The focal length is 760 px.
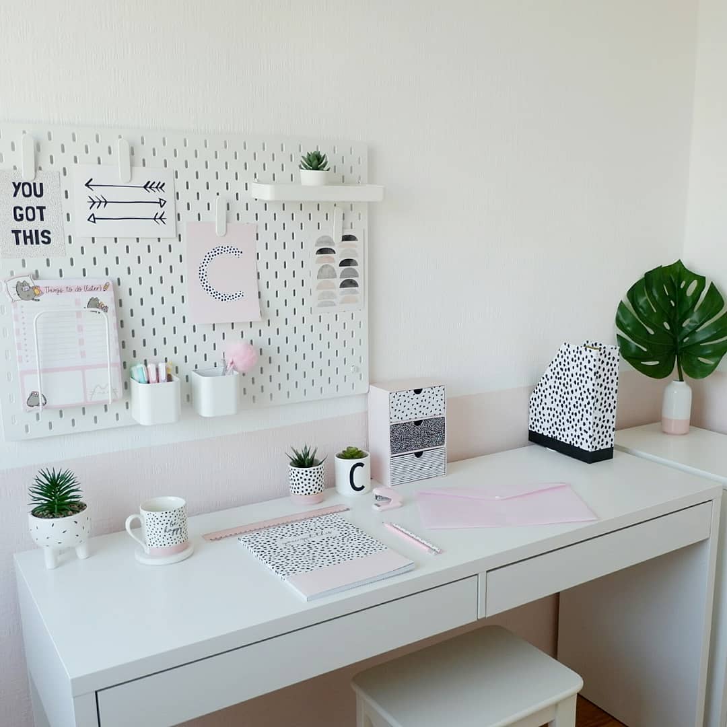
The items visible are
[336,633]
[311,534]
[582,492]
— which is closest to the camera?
[336,633]

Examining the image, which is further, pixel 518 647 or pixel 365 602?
pixel 518 647

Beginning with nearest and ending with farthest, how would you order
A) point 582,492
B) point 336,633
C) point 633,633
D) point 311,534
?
point 336,633 < point 311,534 < point 582,492 < point 633,633

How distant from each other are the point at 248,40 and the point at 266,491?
0.94m

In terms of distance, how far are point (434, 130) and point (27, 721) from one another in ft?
5.01

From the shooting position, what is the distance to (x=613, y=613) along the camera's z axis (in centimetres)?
208

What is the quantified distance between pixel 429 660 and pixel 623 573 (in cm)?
75

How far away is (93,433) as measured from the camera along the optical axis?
146cm

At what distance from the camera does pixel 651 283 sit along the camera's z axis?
2.18 metres

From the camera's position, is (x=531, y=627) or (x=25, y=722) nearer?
(x=25, y=722)

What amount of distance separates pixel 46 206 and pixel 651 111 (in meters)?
1.66

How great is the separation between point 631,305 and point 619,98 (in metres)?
0.58

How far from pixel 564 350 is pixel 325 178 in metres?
0.77

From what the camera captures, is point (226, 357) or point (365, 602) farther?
point (226, 357)

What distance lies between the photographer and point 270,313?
162 cm

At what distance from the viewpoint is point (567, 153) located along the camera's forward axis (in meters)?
2.01

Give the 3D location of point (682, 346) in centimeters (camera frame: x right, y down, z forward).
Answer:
(90, -5, 213)

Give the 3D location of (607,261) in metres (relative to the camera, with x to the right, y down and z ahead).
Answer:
(0.70, -0.29, 2.16)

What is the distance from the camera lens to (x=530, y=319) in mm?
2025

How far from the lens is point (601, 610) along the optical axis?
211cm

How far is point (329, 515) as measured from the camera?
1.56 metres

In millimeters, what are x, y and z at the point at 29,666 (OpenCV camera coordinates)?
(-614, 557, 1394)

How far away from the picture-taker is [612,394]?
1864 mm
